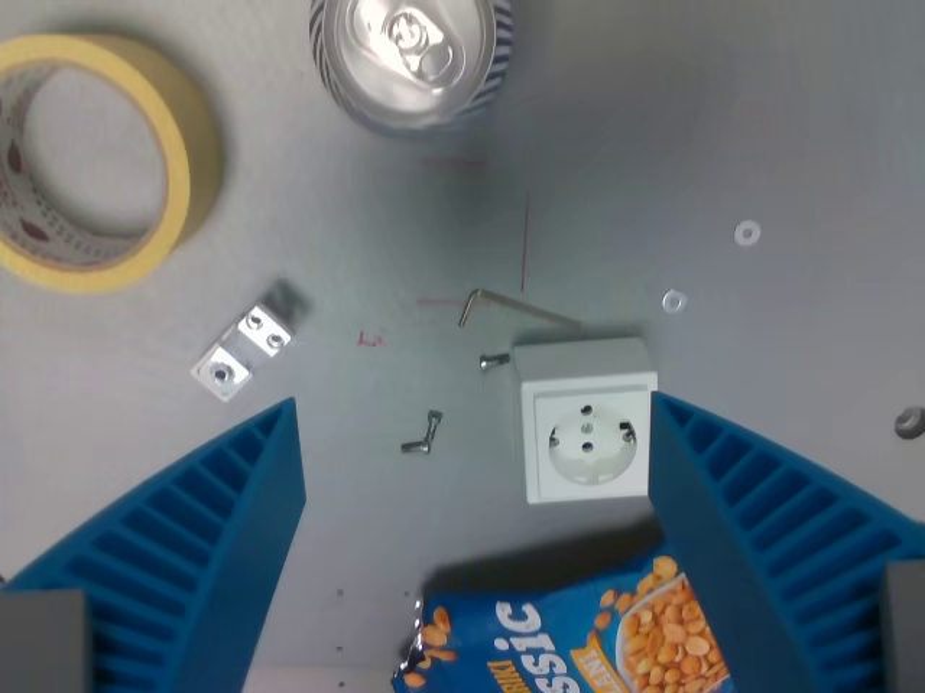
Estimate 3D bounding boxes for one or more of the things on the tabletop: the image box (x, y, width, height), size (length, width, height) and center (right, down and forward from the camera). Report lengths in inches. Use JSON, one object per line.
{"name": "white power socket", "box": [513, 338, 145, 166], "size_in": [2.5, 2.4, 2.0], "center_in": [2.2, 1.3, 16.5]}

